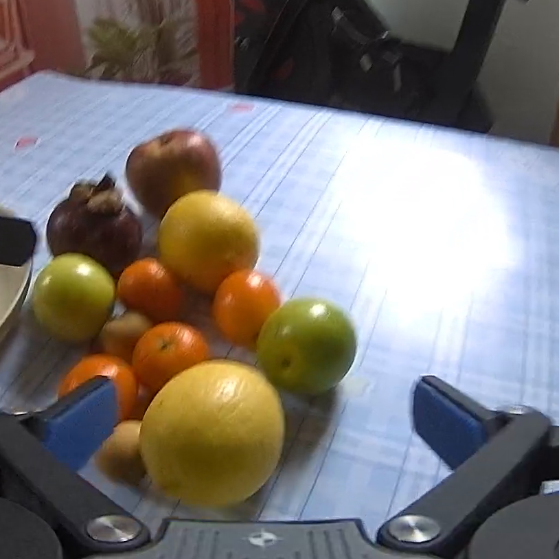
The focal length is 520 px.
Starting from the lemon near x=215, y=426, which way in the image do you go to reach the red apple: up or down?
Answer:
Up.
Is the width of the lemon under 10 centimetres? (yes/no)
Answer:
Yes.
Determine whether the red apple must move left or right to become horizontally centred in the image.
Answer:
Right.
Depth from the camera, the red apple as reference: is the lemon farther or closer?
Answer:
Closer.
